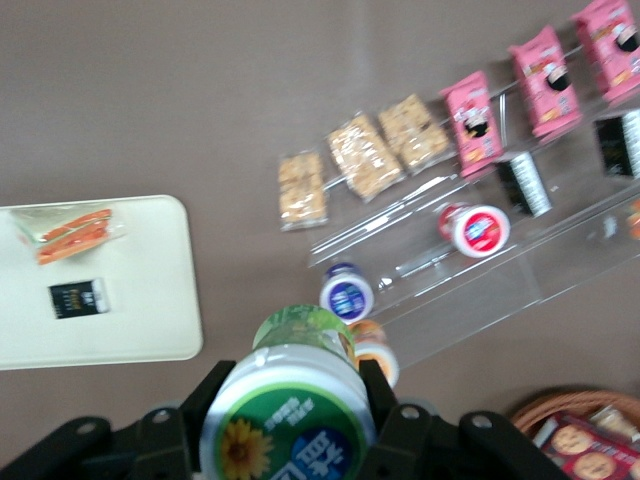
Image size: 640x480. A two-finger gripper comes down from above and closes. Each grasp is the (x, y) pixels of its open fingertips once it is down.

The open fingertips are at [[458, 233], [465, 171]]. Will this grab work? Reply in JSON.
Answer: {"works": false, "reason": "finger_hits_object"}

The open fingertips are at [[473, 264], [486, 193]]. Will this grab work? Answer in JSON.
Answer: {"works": true}

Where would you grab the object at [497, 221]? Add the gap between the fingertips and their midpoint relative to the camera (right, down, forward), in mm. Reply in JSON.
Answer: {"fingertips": [[459, 259], [484, 196]], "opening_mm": 78, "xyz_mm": [171, -14, 446]}

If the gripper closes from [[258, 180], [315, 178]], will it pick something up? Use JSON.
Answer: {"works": false, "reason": "finger_hits_object"}

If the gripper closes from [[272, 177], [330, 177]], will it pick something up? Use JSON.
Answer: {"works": true}

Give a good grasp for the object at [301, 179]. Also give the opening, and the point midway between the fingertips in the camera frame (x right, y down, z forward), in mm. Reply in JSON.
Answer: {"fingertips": [[274, 191], [331, 187]], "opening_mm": 82, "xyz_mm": [-31, -75, 560]}

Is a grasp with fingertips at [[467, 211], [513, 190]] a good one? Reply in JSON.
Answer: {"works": false, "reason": "finger_hits_object"}

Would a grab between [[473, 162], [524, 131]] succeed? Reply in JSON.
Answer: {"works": false, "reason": "slips"}

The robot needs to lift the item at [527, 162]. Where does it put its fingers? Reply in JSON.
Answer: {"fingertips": [[491, 194], [542, 163]]}

